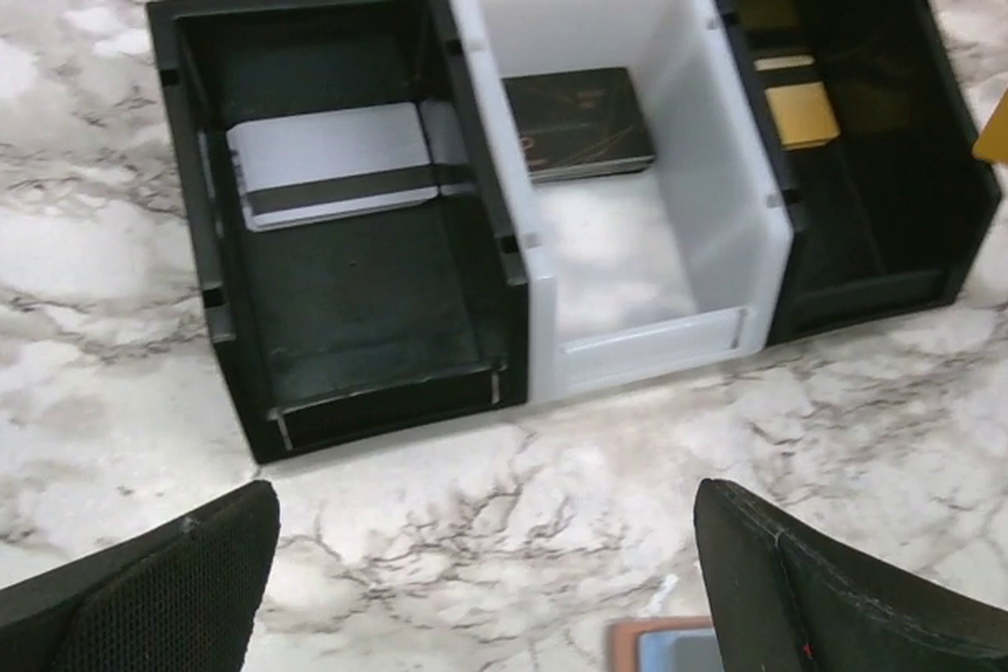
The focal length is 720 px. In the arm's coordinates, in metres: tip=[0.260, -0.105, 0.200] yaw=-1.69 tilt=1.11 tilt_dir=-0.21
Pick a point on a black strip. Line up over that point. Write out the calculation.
Black strip: at (273, 199)
Where the gripper would land: (424, 537)
Gap right in the picture ~ -0.077 m
Gap up in the picture ~ 0.159 m
Picture right, in the arm's axes = (cos(yaw), sin(yaw)) = (cos(-1.69), sin(-1.69)) = (-0.119, -0.993)
Picture up, in the arm's axes = (-sin(yaw), cos(yaw)) = (0.993, -0.119)
Move = gap right * picture right + gap up * picture up = -0.077 * (-0.119, -0.993) + 0.159 * (0.993, -0.119) = (0.167, 0.058) m
Target = tip + move = (0.260, -0.105) + (0.167, 0.058) = (0.427, -0.047) m
Length of the move = sqrt(0.167**2 + 0.058**2) = 0.177 m
Lined up before moving (within 0.02 m)? 0.177 >= 0.02, so no
